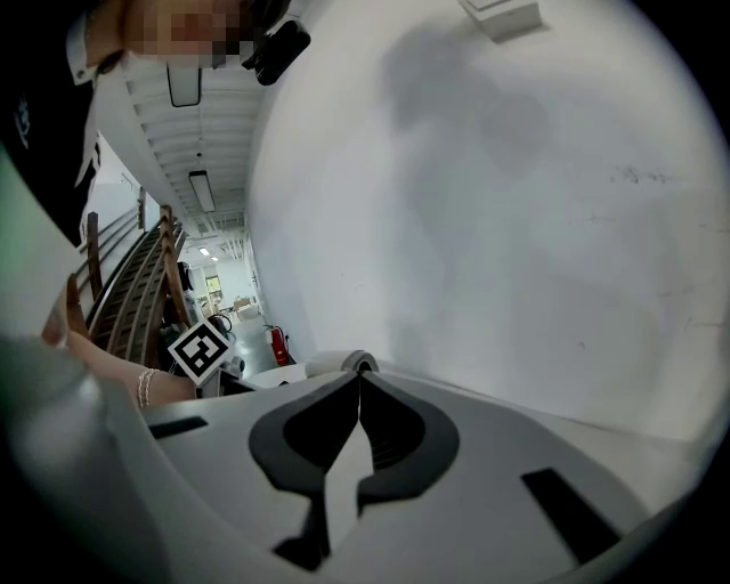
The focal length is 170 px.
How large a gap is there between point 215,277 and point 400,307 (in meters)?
7.22

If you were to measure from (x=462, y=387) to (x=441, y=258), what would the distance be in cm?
23.8

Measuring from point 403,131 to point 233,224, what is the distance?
22.969 ft

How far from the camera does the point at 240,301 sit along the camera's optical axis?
527.3 cm

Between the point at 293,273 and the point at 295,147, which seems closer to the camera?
the point at 295,147

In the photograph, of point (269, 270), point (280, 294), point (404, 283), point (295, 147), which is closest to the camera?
point (404, 283)

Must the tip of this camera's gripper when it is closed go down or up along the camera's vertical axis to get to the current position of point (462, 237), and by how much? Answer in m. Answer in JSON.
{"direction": "up", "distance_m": 0.129}

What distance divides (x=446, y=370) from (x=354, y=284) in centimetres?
30.8

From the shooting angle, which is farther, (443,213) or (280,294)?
(280,294)

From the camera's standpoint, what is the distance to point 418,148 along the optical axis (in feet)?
0.75

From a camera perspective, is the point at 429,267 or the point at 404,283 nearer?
the point at 429,267

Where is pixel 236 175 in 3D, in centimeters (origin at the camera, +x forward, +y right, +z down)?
(263.2, -257.7, -235.3)

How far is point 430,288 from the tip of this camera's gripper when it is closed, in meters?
0.23

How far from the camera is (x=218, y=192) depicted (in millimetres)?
3044

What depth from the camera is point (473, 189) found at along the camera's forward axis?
7.41 inches

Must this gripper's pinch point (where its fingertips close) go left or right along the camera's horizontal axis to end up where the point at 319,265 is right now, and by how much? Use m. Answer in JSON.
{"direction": "left", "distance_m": 0.156}

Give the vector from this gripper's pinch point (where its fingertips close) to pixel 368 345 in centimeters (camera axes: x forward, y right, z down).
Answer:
(38.3, 2.2, 10.5)

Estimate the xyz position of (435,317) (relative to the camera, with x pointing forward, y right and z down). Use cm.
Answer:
(29.2, 12.7, 4.8)

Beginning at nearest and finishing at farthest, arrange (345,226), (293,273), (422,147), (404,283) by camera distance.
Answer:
(422,147) < (404,283) < (345,226) < (293,273)

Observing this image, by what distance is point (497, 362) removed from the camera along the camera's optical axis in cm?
21.3

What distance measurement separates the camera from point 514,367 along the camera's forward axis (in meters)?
0.19

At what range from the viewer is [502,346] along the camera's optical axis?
0.20m

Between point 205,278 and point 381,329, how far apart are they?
7.37 meters

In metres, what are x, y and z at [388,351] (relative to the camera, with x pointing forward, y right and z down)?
(0.425, 0.063, 0.157)

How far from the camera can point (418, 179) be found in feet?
0.81

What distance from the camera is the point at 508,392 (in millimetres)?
202

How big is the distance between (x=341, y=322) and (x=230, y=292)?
6.48 meters
